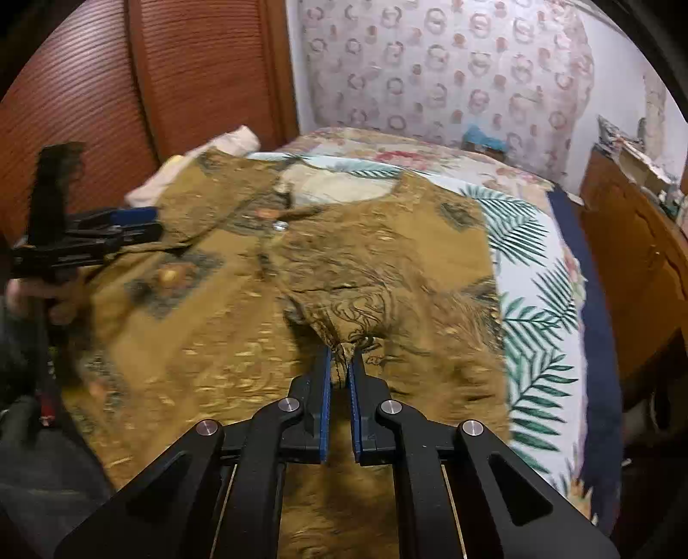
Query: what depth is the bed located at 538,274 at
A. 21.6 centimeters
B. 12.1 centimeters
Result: A.
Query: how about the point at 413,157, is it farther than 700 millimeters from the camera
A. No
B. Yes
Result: B.
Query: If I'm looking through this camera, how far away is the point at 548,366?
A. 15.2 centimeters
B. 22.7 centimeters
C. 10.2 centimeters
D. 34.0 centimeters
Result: A.
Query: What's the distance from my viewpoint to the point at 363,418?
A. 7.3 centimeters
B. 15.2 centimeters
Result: A.
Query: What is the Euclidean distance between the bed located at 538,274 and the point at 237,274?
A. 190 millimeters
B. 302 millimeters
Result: B.
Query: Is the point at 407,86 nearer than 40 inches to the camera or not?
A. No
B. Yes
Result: A.
